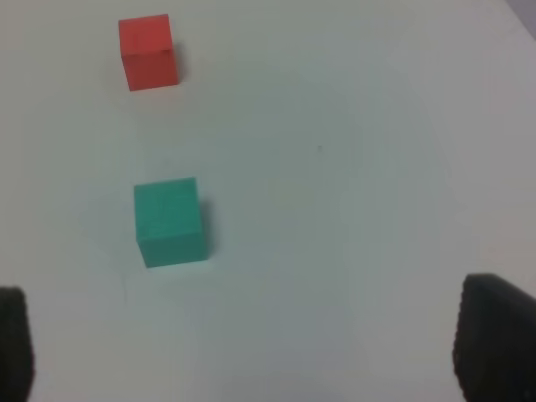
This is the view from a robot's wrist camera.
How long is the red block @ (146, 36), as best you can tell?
That's around 0.053 meters.
